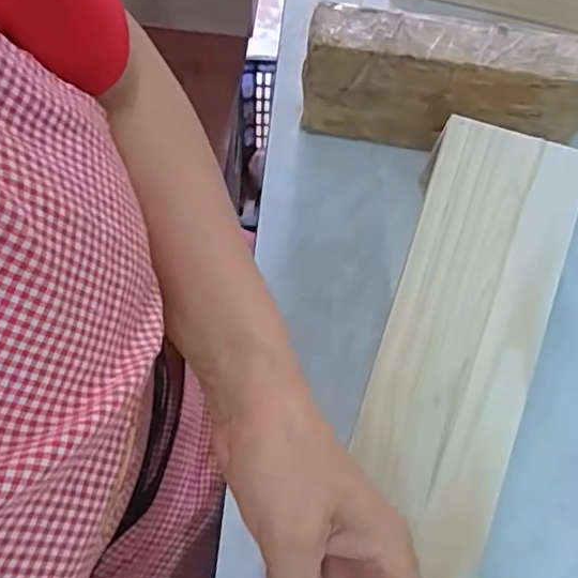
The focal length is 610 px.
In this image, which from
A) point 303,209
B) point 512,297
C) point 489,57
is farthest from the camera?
point 303,209

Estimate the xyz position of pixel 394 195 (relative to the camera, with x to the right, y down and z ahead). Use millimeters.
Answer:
(85, -77, 489)

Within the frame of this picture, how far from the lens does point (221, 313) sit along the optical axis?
11.13 inches

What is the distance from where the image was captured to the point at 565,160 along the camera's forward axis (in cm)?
36.4

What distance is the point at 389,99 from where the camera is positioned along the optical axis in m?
0.444

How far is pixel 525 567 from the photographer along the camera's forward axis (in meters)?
0.379

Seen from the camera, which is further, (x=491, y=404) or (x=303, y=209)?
(x=303, y=209)

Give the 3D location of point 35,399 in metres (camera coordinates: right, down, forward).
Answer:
(-0.083, 0.036, 0.200)

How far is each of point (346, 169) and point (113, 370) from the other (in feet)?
1.045

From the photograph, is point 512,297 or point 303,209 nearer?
point 512,297

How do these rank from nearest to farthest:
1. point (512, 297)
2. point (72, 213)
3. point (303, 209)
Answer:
point (72, 213) → point (512, 297) → point (303, 209)

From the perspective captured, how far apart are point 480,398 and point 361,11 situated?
272mm

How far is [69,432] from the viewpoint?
8.21 inches

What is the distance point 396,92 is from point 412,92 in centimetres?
1.2

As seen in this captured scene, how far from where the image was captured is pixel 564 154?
14.32 inches

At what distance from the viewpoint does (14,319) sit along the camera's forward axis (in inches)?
7.42

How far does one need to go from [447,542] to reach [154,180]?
26.4 cm

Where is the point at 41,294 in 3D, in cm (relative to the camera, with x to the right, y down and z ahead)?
(-7.9, 0.1, 19.2)

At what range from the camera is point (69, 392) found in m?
0.210

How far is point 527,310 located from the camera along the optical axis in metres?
0.354

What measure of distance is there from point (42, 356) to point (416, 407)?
22.5 cm

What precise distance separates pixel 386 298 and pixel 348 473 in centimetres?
20.8

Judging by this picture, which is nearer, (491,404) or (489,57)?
(491,404)
